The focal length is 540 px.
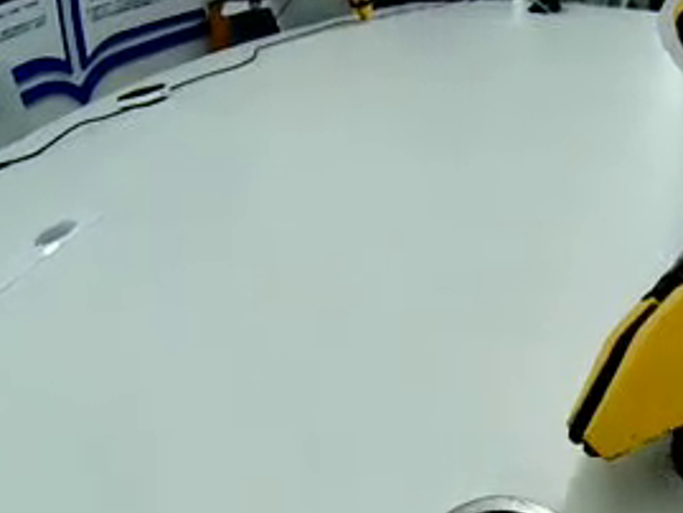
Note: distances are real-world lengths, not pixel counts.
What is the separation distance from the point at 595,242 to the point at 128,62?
7.825 ft

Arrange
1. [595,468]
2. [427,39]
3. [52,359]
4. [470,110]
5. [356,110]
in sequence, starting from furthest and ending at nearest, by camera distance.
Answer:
[427,39], [356,110], [470,110], [52,359], [595,468]

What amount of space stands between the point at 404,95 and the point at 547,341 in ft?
1.37

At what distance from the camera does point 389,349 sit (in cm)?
22.2

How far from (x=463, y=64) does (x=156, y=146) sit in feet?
1.33

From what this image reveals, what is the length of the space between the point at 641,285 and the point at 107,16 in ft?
7.87

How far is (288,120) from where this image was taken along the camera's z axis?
0.55 metres

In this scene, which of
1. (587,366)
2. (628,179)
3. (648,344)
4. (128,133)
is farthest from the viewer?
(128,133)

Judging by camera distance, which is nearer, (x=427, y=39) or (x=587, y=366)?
(x=587, y=366)

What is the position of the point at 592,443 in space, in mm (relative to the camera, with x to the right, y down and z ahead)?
(59, 45, 113)

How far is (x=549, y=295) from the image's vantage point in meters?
0.23

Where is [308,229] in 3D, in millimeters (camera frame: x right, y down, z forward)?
(-20, -16, 327)

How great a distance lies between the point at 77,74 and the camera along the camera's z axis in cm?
199.8

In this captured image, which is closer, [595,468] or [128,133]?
[595,468]

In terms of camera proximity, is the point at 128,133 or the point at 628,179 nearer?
the point at 628,179

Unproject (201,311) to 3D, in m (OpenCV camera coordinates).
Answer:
(-0.073, 0.027, 0.272)

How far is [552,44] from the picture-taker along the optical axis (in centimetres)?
77.5

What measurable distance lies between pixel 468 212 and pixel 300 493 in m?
0.20

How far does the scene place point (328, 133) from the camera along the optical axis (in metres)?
0.48

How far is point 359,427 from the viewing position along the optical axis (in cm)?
18.8

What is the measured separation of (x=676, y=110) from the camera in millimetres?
447

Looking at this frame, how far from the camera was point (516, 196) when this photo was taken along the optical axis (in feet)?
1.06

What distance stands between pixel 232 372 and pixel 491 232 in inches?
6.22
